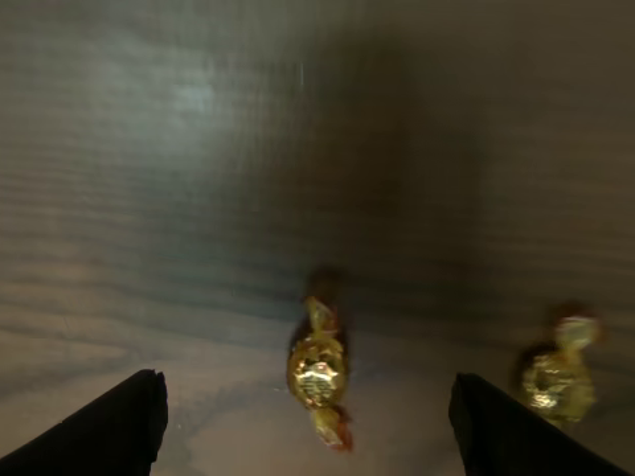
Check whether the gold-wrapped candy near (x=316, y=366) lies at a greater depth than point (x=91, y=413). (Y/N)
Y
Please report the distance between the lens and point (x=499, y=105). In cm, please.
12.8 cm
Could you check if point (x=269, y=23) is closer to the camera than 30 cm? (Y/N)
Y
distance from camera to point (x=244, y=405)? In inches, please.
6.1 in
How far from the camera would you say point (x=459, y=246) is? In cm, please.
13.9 cm
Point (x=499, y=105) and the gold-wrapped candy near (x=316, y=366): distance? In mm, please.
96 mm
